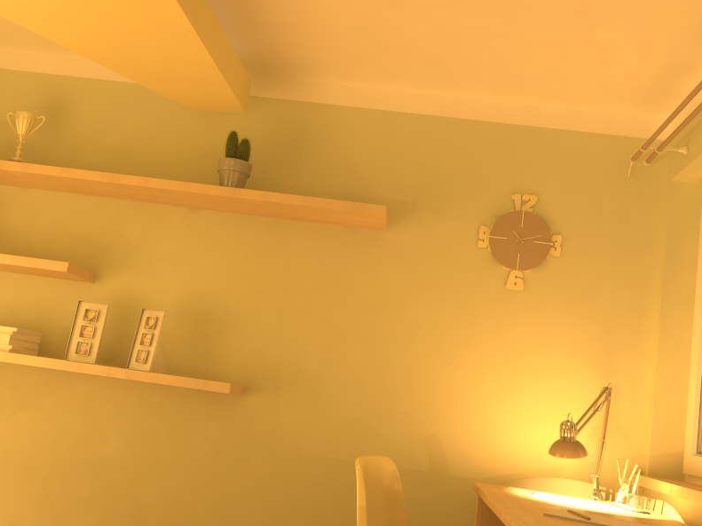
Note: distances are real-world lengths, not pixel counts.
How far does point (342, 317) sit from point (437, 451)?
2.31ft

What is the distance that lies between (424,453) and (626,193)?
1442 mm

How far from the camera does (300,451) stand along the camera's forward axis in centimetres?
336

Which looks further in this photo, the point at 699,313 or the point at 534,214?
the point at 534,214

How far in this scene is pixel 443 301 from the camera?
344 cm

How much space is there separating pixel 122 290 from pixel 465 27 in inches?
73.2

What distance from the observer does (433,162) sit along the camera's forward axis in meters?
3.56

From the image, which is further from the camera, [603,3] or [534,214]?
[534,214]

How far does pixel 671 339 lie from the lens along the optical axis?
10.8ft

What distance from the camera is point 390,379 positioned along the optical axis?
3.39 meters

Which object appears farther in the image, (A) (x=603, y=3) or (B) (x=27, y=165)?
(B) (x=27, y=165)

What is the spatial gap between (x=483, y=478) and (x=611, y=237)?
46.6 inches

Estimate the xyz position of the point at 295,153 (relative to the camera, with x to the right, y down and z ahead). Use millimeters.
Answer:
(-255, -503, 3610)

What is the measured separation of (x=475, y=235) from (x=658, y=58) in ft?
3.35

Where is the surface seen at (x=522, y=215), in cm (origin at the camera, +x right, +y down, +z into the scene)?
(75, -21, 347)

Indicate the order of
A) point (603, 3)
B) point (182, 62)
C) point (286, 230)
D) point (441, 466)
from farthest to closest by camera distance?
point (286, 230) → point (441, 466) → point (182, 62) → point (603, 3)

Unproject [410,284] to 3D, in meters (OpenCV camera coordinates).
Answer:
(0.26, 0.09, 3.46)

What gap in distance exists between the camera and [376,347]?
3419 millimetres

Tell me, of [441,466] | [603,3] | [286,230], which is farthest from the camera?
[286,230]

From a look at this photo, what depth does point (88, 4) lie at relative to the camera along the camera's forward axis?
267 centimetres

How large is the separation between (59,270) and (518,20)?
2.07 meters

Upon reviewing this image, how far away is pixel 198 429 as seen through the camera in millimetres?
3404

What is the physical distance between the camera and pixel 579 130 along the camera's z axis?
139 inches
